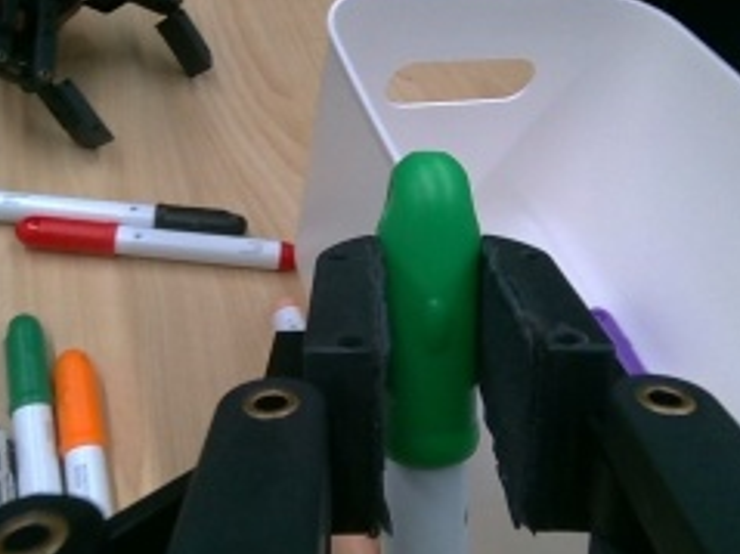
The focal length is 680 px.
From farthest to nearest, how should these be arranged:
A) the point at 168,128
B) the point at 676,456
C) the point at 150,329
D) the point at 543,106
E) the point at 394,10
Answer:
the point at 168,128
the point at 543,106
the point at 150,329
the point at 394,10
the point at 676,456

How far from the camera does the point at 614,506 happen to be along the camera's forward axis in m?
0.072

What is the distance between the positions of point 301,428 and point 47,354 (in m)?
0.271

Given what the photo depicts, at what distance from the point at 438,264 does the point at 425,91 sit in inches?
16.48

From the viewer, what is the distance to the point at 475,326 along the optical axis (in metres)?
0.101

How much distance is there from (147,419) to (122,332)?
0.046 m

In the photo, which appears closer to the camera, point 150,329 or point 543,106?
point 150,329

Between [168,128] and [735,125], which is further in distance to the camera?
[168,128]

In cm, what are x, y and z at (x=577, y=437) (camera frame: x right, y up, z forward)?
(2.3, -1.8, 7.6)

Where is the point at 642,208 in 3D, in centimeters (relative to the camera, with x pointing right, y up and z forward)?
(14.1, 3.5, 34.6)

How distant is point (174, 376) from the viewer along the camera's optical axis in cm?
30.8

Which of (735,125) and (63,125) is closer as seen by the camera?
(735,125)

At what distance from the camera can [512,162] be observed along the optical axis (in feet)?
1.254

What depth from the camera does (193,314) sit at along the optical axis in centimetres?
33.0

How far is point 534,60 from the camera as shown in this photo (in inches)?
12.96

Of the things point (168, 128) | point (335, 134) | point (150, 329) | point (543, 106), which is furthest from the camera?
point (168, 128)

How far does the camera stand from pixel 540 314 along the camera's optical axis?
0.080 metres

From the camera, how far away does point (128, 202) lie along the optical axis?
0.344 meters

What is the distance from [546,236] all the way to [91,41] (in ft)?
1.057

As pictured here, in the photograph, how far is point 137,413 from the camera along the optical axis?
29.3 cm

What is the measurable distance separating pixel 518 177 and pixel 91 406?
25.5 cm

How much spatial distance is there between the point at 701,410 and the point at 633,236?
30.8 centimetres

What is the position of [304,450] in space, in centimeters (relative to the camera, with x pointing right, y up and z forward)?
(-0.6, -1.6, 6.3)
